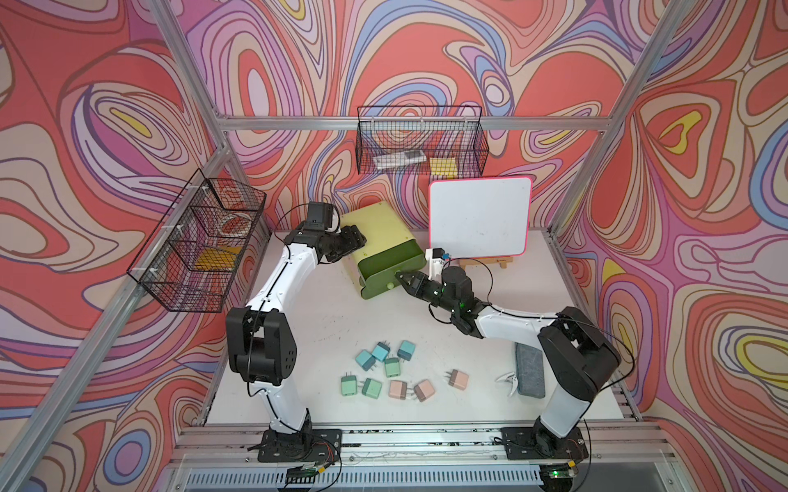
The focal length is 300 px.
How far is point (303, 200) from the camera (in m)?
1.151
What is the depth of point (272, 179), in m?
1.075
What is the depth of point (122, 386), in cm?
61.5
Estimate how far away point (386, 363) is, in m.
0.863
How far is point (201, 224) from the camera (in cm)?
80.4
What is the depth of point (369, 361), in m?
0.865
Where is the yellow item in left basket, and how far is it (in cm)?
(224, 258), 72.4 cm
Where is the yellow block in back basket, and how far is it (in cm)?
(451, 171), 84.7 cm
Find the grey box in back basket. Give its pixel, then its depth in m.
(395, 159), 0.901 m
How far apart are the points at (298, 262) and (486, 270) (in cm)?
49.4
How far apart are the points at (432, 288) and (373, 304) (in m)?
0.311
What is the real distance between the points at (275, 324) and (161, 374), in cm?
48.1
